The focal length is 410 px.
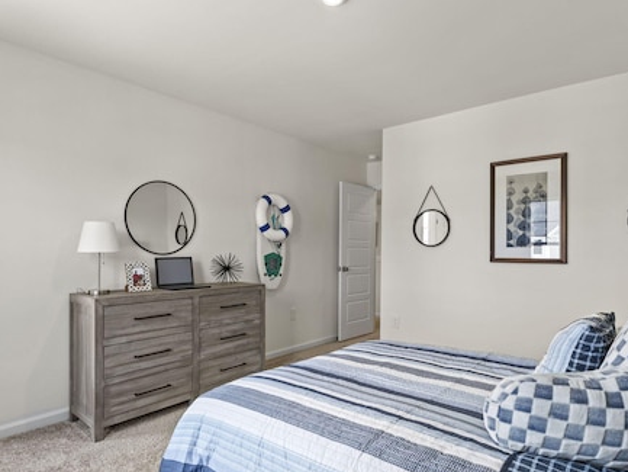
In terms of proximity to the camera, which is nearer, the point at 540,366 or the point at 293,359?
the point at 540,366

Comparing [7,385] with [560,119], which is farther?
[560,119]

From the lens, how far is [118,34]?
98.7 inches

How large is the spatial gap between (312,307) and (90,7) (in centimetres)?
353

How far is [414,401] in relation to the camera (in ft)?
4.47

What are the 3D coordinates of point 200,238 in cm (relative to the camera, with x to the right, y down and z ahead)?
(-102, 4, 370)

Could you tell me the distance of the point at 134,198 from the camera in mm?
3219

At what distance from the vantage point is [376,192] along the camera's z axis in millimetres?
5927

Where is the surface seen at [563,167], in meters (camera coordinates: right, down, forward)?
(1.91, -0.51, 3.18)

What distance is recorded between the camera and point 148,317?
9.10ft

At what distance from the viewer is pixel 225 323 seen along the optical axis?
10.8ft

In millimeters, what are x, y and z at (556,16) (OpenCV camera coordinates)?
(1307, -1175, 2287)

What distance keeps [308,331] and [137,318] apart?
2.44m

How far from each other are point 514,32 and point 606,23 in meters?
0.47

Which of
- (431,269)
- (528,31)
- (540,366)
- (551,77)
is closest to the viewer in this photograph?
(540,366)

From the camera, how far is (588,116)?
311cm

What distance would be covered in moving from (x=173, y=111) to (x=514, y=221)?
299 centimetres

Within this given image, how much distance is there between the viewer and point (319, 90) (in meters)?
3.34

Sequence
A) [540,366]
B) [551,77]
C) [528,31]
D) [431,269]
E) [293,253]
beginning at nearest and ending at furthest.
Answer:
[540,366], [528,31], [551,77], [431,269], [293,253]

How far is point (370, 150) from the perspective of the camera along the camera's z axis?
518 centimetres

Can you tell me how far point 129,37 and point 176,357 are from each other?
2118 millimetres

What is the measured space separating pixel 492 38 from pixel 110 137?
106 inches

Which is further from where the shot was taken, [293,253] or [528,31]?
[293,253]
